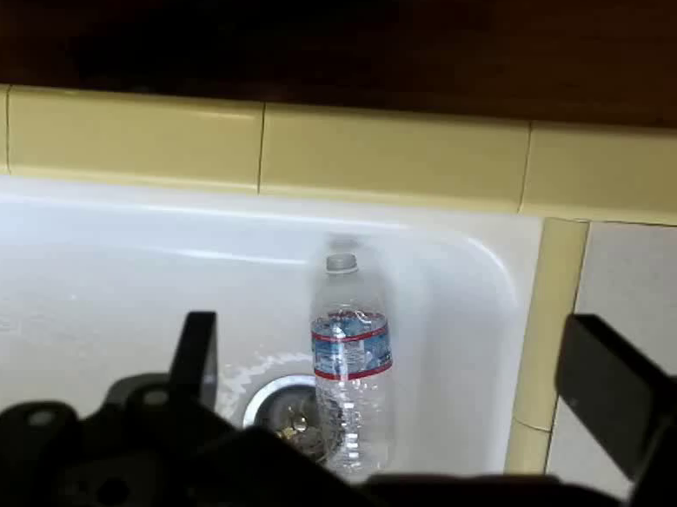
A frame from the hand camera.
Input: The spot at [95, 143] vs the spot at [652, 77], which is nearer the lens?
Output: the spot at [95, 143]
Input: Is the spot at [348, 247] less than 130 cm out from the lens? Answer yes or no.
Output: yes
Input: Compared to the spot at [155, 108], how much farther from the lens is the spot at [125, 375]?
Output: 21.5 cm
